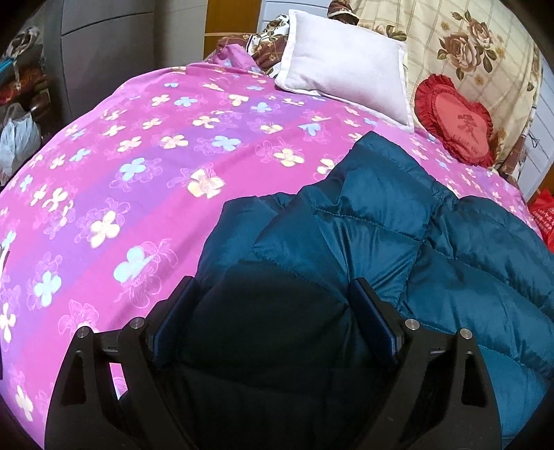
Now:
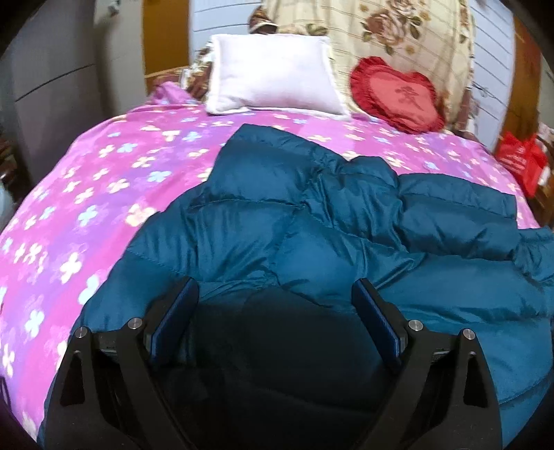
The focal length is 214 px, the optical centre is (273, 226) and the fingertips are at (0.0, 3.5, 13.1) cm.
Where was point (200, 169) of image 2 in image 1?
[276, 147]
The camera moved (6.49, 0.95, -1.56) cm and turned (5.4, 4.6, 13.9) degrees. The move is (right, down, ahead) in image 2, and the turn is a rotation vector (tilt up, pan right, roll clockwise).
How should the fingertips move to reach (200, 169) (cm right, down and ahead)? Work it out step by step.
Same point in image 1: (276, 147)
Lens distortion: too large to triangulate
Depth ≈ 28.1 cm
Right of the camera ≈ -10.4 cm
Down from the camera ≈ -8.1 cm
From the fingertips = (right, down, depth) − fingertips = (-10.4, -8.1, 28.1) − (0.0, 3.5, 13.1) = (-10.4, -11.6, 15.0) cm
Between the fingers? no
